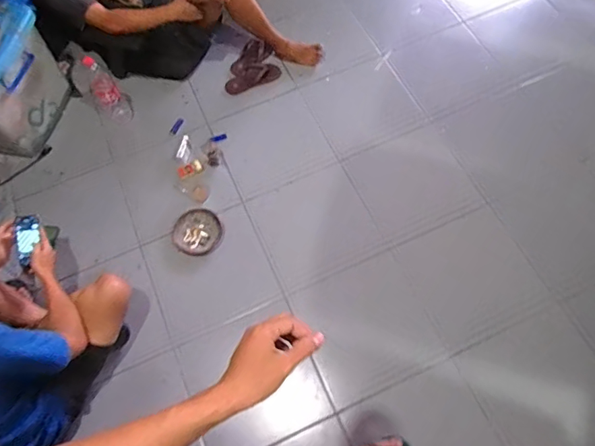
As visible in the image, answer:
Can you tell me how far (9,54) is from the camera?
161.6 cm

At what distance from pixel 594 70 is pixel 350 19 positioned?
3.495 feet

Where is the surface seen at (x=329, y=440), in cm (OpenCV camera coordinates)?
(9.6, 65.9, 140.5)

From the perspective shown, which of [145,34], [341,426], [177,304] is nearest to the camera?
[341,426]

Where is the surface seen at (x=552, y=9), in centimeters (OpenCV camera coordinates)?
(113.9, -95.4, 204.1)

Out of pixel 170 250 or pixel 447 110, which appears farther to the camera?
pixel 447 110

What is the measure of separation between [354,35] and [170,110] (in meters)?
0.88

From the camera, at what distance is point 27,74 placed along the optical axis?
67.51 inches

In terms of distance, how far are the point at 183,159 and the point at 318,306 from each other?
77.3 centimetres

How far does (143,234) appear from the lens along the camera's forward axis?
5.645 feet

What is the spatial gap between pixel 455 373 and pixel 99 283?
112.2 centimetres

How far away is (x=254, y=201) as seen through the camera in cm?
173.6

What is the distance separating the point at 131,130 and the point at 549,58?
1776mm

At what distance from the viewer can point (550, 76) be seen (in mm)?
1894

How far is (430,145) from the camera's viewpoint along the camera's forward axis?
1791 mm

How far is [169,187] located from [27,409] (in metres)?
0.86

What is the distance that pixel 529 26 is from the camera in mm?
2021

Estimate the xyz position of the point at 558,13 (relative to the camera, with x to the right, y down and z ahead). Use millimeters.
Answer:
(1159, -927, 2027)

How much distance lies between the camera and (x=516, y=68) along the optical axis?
194.2 cm

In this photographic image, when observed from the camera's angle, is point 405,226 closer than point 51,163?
Yes

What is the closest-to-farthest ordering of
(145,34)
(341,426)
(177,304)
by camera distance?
(341,426), (177,304), (145,34)

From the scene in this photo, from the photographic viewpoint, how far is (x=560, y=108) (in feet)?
6.00

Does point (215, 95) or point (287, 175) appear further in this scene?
point (215, 95)
